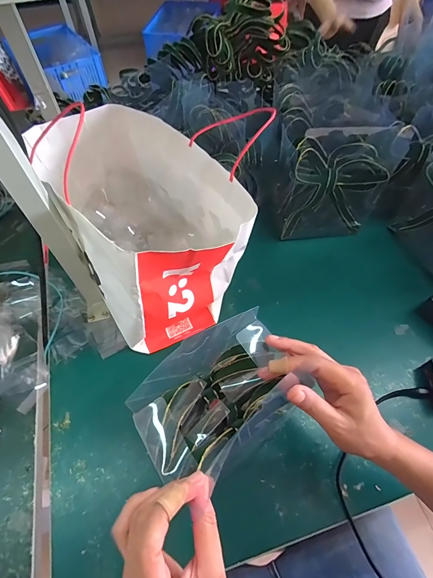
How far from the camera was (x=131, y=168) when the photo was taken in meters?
0.665

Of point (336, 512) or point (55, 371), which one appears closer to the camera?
point (336, 512)

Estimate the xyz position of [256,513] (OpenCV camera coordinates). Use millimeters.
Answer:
(52, 295, 408)

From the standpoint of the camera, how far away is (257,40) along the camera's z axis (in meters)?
0.789

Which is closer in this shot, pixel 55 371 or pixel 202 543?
pixel 202 543

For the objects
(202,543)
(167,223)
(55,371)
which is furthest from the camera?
(167,223)

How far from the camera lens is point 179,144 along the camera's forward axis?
0.499 metres

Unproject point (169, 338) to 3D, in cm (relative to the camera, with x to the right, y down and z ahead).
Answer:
(-8.3, 8.6, 54.6)

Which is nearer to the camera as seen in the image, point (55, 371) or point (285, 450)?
point (285, 450)

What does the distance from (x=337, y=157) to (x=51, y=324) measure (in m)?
0.636

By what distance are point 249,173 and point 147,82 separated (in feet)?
1.214

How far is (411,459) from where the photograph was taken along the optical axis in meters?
0.322

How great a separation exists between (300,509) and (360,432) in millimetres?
189

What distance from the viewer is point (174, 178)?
0.579 meters

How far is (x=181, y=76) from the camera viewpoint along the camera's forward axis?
785 mm

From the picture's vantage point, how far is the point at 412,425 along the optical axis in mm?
467

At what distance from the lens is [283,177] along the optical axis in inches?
26.79

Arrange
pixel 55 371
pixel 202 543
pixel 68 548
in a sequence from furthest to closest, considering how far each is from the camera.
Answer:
pixel 55 371 → pixel 68 548 → pixel 202 543

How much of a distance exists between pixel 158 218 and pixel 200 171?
138 mm

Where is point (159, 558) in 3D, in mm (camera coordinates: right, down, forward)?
(-39, 185, 213)

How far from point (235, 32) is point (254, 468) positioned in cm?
97.9

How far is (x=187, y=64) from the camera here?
778mm

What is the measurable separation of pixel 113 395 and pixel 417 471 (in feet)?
1.350
